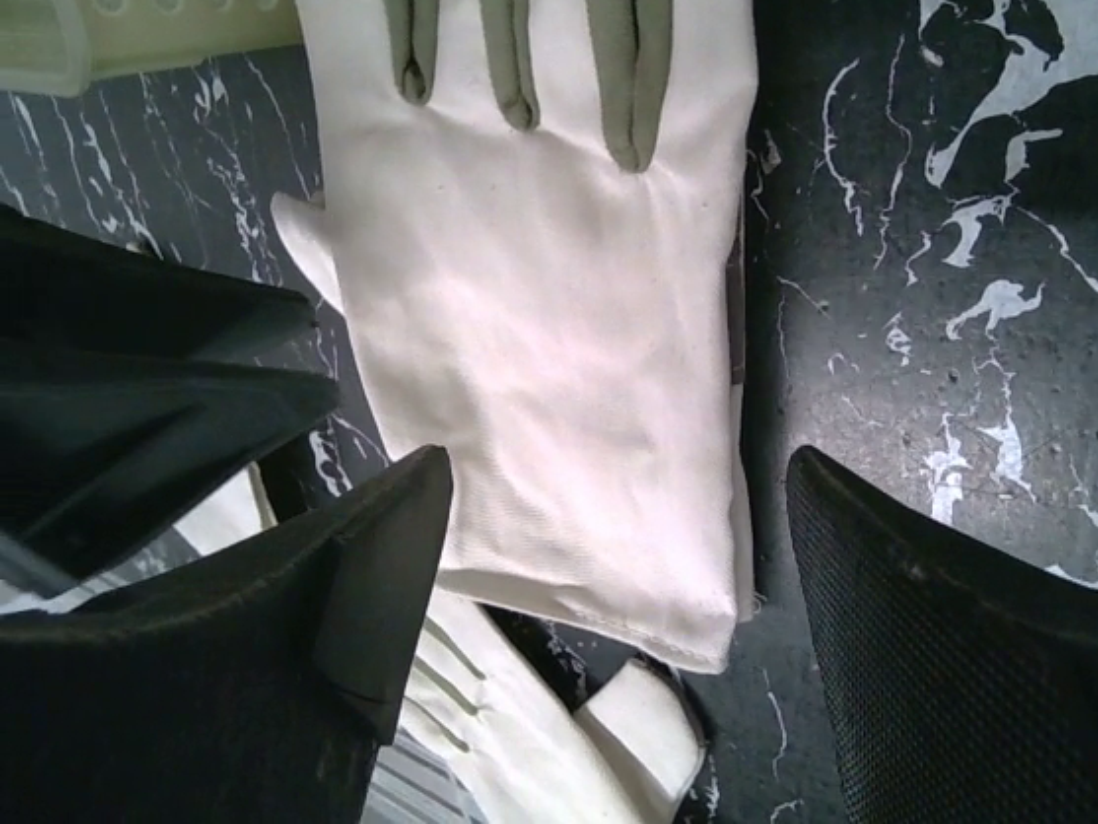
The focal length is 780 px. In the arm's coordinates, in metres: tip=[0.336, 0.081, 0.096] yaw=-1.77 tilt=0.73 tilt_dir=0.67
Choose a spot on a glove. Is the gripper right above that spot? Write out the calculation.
Glove: pixel (533, 142)
Where the gripper would land: (789, 332)
Gap right in the image: about -0.067 m
Gap up in the image: about 0.048 m
Image right, in the arm's axes = (cos(yaw), sin(yaw)) = (cos(-1.77), sin(-1.77)) = (-0.198, -0.980)
Image up, in the arm's axes = (-sin(yaw), cos(yaw)) = (0.980, -0.198)
Move = gap right * image right + gap up * image up = -0.067 * (-0.198, -0.980) + 0.048 * (0.980, -0.198) = (0.060, 0.056) m
New position = tip + move = (0.336, 0.081) + (0.060, 0.056) = (0.396, 0.137) m
Distance to move = sqrt(0.060^2 + 0.056^2) = 0.082 m
Lined up (within 0.02 m)? 0.082 >= 0.02, so no
